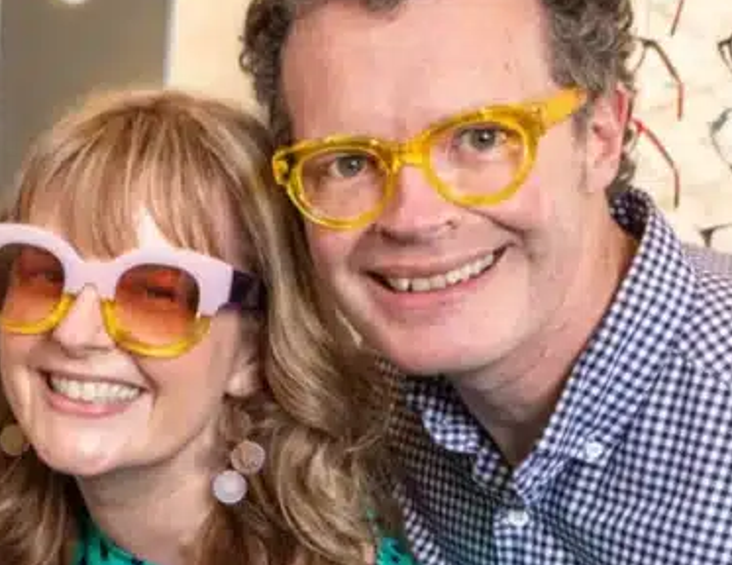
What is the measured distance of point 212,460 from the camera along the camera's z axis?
4.55 feet

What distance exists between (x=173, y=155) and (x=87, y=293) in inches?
5.6

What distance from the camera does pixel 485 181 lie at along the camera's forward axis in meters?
1.20

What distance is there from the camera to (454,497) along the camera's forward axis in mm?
1381

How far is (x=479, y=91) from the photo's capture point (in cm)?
119

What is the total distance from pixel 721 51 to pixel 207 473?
1038mm

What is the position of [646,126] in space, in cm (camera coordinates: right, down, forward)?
(38, -21, 213)

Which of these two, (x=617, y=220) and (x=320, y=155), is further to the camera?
(x=617, y=220)

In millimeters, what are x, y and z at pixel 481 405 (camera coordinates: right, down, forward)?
(96, 102, 1318)

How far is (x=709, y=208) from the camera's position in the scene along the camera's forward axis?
2.12 metres

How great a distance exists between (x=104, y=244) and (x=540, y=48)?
1.28 ft

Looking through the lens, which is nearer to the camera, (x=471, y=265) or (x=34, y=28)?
(x=471, y=265)

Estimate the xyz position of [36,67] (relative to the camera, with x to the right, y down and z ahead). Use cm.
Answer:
(-52, -34, 245)

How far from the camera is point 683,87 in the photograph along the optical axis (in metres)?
2.12

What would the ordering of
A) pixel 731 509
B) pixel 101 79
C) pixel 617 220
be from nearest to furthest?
1. pixel 731 509
2. pixel 617 220
3. pixel 101 79

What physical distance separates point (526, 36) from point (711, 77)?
94 cm

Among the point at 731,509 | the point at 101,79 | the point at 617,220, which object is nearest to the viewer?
the point at 731,509

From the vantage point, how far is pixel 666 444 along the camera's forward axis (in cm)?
122

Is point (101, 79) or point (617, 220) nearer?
point (617, 220)

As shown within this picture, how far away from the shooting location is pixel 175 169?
1316 millimetres

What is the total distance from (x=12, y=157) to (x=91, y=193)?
1.20 meters

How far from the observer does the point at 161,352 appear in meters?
1.27

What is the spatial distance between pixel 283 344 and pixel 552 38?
347mm
